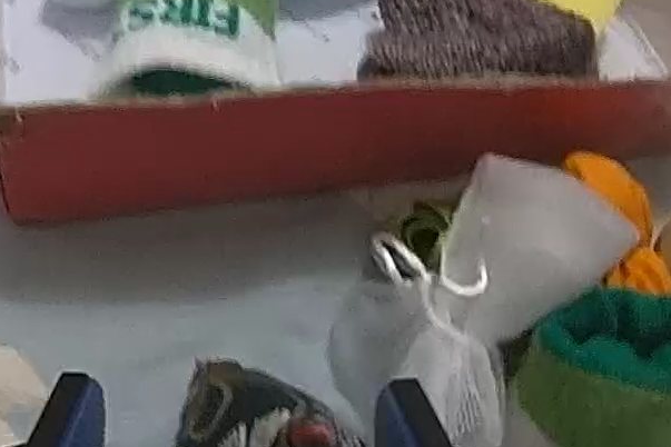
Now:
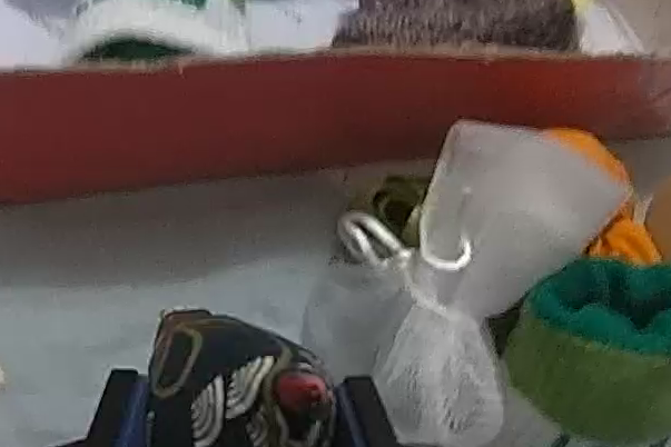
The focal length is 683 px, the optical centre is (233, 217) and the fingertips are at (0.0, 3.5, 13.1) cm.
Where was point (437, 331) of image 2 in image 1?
[446, 352]
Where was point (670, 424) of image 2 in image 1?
out of view
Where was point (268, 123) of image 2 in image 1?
[298, 151]
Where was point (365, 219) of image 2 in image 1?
[392, 241]
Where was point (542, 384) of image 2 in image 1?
[547, 409]
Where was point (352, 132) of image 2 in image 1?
[379, 153]
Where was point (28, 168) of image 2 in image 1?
[69, 193]
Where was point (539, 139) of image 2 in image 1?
[556, 176]
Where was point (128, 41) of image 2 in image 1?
[163, 71]
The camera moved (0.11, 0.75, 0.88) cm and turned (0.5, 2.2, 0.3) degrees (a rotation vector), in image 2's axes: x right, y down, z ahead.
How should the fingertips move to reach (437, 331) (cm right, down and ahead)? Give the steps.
Same point in image 1: (446, 352)
Lens distortion: too large to triangulate
Depth by eye ≈ 13.4 cm
Right of the camera ≈ 4.2 cm
Down from the camera ≈ 2.3 cm
From the fingertips = (right, down, depth) - fingertips = (4.2, 2.3, 13.4) - (0.0, 3.5, 13.1) = (4.2, -1.2, 0.3) cm
Would closing now pinch that exact spot? maybe
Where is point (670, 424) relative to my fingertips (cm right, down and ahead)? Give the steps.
Same point in image 1: out of view, so can't triangulate
Depth by eye ≈ 11.7 cm
Right of the camera ≈ 9.2 cm
Down from the camera ≈ 4.3 cm
From the fingertips = (right, down, depth) - fingertips = (9.2, 4.3, 11.7) - (0.0, 3.5, 13.1) = (9.2, 0.8, -1.4) cm
Would closing now pinch that exact spot? no
